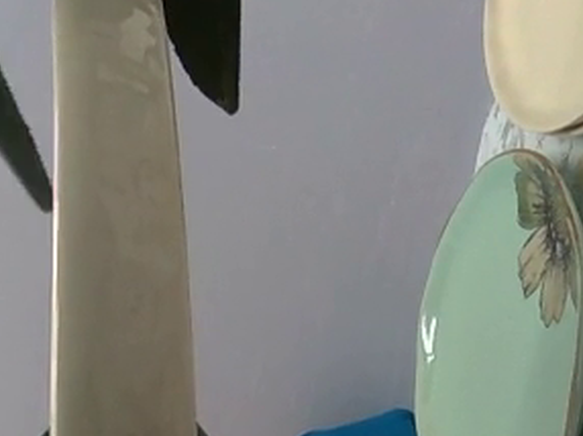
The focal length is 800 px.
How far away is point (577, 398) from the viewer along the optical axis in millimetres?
327

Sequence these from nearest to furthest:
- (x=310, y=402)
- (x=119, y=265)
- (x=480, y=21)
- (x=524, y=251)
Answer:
(x=119, y=265) < (x=524, y=251) < (x=480, y=21) < (x=310, y=402)

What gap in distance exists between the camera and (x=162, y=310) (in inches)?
3.52

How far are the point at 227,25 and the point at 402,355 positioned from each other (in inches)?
18.19

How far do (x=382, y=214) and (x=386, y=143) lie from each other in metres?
0.05

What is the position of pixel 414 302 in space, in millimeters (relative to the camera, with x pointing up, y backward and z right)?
(-61, -586, 85)

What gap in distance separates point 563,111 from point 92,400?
341mm

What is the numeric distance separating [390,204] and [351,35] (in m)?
0.11

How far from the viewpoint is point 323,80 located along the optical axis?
1.793 ft

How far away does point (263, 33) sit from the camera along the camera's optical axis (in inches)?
21.08

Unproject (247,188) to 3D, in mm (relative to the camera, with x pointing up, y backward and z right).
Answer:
(20, -557, -31)

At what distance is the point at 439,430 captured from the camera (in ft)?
1.57

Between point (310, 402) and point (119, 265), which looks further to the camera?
point (310, 402)

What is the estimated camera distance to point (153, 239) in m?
0.09

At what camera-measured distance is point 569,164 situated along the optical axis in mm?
416

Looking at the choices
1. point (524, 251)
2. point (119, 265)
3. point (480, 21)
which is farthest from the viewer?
point (480, 21)

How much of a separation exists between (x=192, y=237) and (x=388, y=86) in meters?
0.16

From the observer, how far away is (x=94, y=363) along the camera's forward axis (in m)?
0.08

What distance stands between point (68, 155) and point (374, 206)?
480 millimetres

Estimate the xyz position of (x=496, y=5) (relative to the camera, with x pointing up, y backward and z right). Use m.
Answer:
(0.113, -0.477, 0.107)

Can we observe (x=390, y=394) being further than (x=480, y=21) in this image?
Yes

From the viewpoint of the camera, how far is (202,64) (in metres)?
0.17
